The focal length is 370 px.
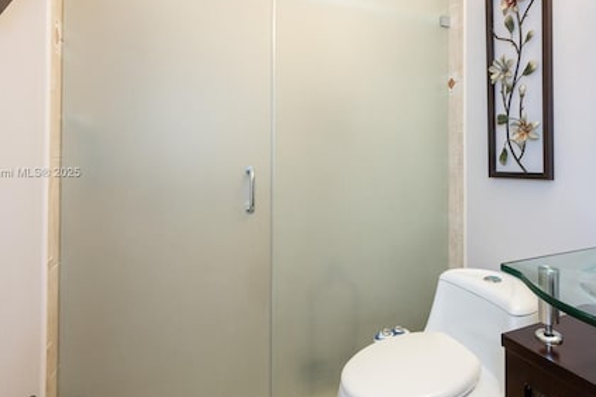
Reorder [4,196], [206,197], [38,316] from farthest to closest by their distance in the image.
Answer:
[206,197], [38,316], [4,196]

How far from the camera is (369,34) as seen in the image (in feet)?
5.44

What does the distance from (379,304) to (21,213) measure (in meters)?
1.41

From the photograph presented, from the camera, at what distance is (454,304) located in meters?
1.35

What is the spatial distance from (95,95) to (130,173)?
0.97ft

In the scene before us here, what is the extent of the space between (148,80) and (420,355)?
4.52 ft

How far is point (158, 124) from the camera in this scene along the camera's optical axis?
144cm

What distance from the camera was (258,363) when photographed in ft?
5.33

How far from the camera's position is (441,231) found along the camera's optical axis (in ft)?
6.00

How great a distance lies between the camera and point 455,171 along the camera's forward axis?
1.75m

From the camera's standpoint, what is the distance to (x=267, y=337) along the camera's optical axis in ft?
5.34

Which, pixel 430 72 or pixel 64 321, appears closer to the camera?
pixel 64 321

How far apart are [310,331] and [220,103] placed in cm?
106

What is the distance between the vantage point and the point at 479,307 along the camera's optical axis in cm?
125

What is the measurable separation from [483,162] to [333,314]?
98cm

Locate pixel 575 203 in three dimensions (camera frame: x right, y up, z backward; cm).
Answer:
(98, -2, -117)

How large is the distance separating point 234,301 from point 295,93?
2.96 ft

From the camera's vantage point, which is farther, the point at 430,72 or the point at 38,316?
the point at 430,72

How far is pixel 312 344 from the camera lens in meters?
1.70

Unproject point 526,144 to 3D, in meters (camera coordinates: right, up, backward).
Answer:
(0.91, 0.21, -1.32)

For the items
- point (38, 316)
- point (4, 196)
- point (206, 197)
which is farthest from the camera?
point (206, 197)

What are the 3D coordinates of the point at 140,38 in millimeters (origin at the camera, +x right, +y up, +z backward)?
(-562, 588, -1401)
